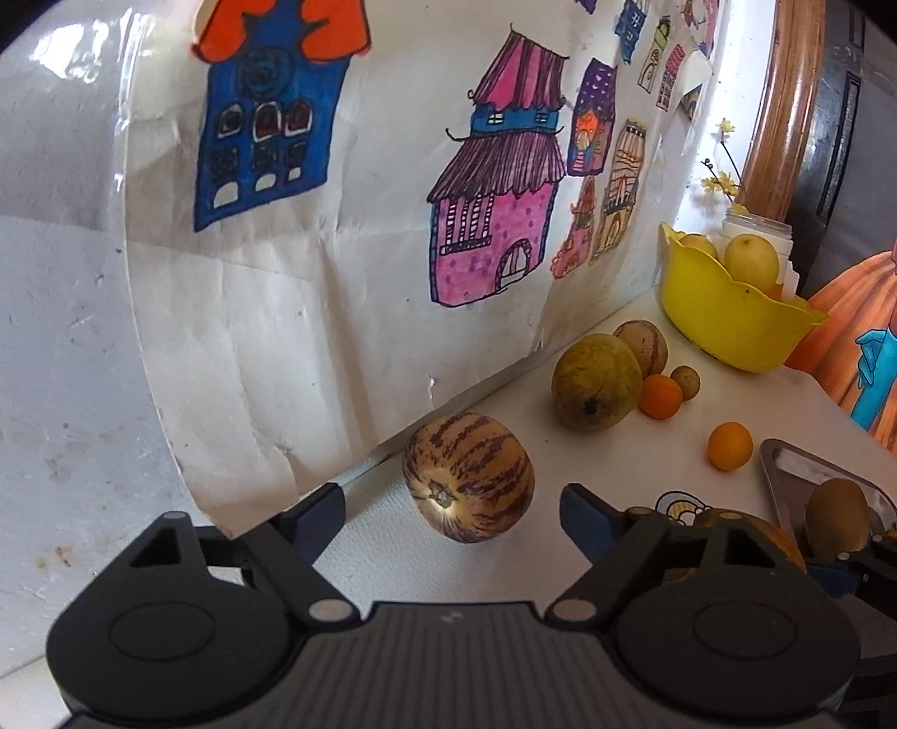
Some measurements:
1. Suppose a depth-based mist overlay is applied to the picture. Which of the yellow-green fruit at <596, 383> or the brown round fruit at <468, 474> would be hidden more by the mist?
the yellow-green fruit
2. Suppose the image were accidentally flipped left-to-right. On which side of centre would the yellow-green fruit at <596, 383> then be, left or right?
left
